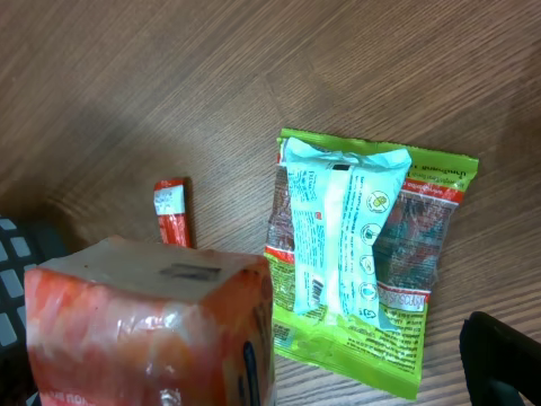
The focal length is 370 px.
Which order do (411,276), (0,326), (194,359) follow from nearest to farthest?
(194,359) < (411,276) < (0,326)

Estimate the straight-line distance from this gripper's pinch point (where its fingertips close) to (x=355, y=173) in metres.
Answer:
0.142

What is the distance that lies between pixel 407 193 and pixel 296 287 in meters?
0.102

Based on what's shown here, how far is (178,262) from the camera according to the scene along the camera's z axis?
82mm

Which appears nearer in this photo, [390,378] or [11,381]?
[11,381]

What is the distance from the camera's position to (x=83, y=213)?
1.284 ft

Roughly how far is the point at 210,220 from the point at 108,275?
257 millimetres

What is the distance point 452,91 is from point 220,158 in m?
0.187

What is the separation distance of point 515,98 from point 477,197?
0.068 metres

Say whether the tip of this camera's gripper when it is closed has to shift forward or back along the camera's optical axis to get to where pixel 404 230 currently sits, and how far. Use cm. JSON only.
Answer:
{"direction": "forward", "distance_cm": 14.8}

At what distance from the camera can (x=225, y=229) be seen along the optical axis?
12.81 inches

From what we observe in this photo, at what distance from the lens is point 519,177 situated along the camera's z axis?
0.234 metres

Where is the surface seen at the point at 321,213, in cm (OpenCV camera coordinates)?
(3.3, 0.7, 23.4)

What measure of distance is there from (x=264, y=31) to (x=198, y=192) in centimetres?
14.6

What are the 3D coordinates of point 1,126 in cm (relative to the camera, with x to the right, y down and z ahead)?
(-31.1, -8.8, 42.7)

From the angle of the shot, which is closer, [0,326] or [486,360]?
[486,360]

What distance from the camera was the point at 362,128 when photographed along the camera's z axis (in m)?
0.270

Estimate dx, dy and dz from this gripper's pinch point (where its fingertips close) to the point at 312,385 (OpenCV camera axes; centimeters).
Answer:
(3.5, 12.1, 21.5)

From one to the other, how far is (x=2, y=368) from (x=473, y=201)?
0.262 metres

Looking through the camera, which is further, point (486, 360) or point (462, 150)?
point (462, 150)

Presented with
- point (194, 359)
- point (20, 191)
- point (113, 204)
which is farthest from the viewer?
point (20, 191)

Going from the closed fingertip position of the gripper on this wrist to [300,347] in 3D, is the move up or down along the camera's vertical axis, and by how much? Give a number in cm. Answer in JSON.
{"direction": "down", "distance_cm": 8.1}

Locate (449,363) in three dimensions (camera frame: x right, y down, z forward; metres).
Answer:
(0.132, 0.119, 0.265)

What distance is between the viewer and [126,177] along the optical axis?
0.363 meters

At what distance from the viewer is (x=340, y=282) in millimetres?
230

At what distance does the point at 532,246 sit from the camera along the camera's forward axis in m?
0.236

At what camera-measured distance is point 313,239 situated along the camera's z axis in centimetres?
24.3
